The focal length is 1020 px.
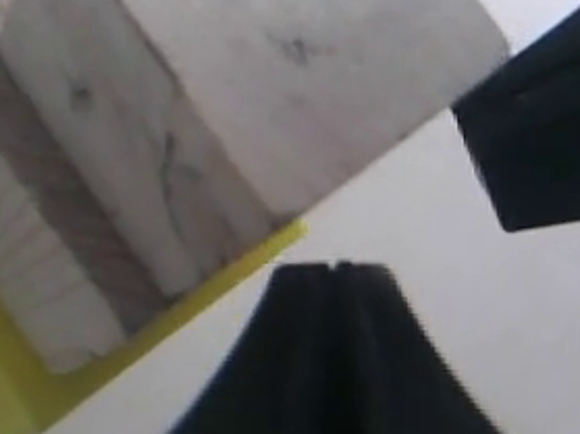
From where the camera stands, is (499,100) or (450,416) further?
(499,100)

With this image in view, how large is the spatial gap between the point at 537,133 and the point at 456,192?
0.759ft

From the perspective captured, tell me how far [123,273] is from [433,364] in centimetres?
5.0

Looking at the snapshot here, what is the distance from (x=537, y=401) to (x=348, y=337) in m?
0.293

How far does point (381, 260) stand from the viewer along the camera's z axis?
36.5cm

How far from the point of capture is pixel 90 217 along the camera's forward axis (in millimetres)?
131

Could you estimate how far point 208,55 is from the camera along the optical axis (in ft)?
0.326

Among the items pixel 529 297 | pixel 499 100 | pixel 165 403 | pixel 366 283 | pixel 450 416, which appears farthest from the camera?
pixel 529 297

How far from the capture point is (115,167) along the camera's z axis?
120 millimetres

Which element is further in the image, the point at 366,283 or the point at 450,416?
the point at 366,283

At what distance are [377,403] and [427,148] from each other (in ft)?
0.989

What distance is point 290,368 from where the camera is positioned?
9.4 centimetres

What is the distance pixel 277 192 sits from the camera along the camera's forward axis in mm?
99

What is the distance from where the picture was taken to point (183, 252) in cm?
12.0

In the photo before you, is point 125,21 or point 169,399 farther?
point 169,399

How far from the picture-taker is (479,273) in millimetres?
379

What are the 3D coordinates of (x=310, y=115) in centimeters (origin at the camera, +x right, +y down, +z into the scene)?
(0.2, -1.0, 10.2)

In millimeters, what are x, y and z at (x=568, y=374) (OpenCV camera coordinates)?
(102, 57, 385)

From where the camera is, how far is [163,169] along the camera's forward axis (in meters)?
0.111

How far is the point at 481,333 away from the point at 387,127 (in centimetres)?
28.0

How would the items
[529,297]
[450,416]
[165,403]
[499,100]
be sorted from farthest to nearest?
[529,297] → [165,403] → [499,100] → [450,416]

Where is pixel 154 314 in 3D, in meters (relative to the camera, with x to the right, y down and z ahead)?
(-0.017, 0.012, 0.132)
